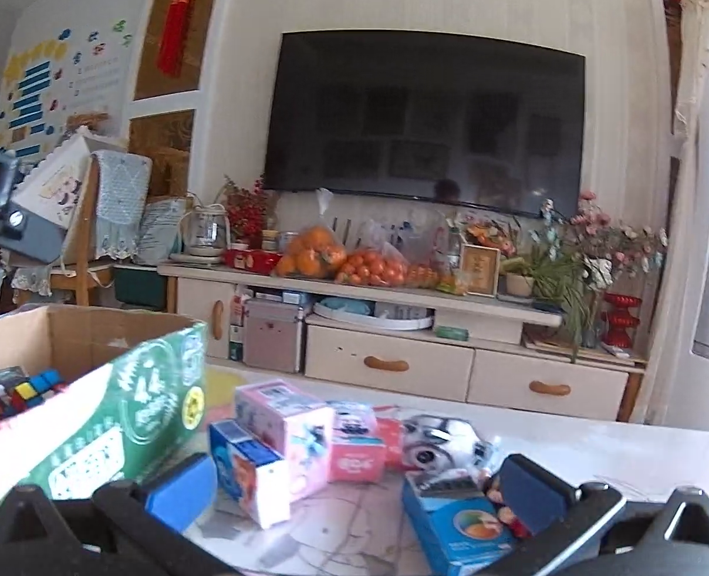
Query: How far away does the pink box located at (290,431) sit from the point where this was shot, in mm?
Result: 252 mm.
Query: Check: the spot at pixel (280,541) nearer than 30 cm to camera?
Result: Yes.
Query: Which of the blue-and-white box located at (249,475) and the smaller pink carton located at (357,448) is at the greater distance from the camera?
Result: The smaller pink carton.
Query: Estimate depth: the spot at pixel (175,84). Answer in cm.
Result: 163.5 cm.
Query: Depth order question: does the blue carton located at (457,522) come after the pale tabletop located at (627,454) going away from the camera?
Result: No.
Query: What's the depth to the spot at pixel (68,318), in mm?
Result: 360 mm.
